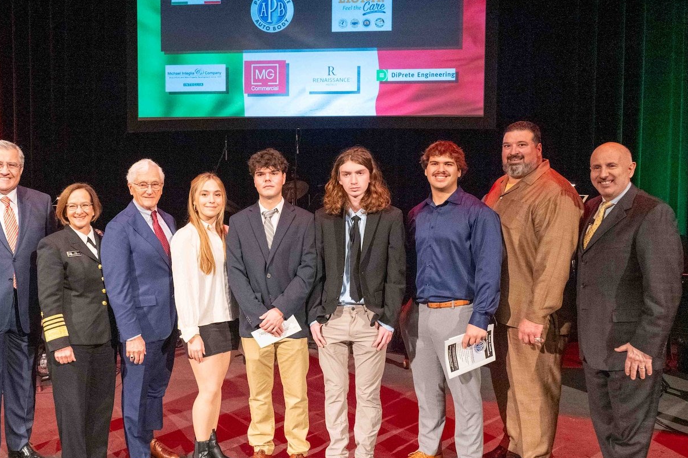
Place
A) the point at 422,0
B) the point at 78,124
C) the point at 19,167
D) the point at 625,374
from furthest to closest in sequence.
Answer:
the point at 78,124
the point at 422,0
the point at 19,167
the point at 625,374

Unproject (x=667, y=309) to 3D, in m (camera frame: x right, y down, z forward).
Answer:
(1.25, 0.31, 2.26)

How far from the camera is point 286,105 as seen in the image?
4.96 meters

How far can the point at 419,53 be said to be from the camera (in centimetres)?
487

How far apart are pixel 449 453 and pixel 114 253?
1.97m

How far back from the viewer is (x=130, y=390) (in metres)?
2.65

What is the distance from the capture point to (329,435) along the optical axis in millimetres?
2905

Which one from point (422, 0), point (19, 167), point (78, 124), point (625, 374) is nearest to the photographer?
point (625, 374)

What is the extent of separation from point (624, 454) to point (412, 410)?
4.89 ft

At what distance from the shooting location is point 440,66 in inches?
192

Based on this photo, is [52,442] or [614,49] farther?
[614,49]

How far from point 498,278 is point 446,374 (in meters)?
0.48

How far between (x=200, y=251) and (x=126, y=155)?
13.0 ft

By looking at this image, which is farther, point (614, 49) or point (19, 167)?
point (614, 49)

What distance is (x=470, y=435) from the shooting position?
2.61 metres

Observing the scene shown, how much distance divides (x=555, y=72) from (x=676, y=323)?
287 centimetres

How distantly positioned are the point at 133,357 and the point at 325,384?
893 millimetres

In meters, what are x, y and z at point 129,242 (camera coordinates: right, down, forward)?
(-0.98, 0.06, 2.57)

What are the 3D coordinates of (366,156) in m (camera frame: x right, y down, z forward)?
(0.10, -0.33, 2.63)

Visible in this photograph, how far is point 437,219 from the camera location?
2610 millimetres

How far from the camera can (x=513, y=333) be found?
2737mm

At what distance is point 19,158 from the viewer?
279 centimetres

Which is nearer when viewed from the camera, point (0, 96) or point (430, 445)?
point (430, 445)
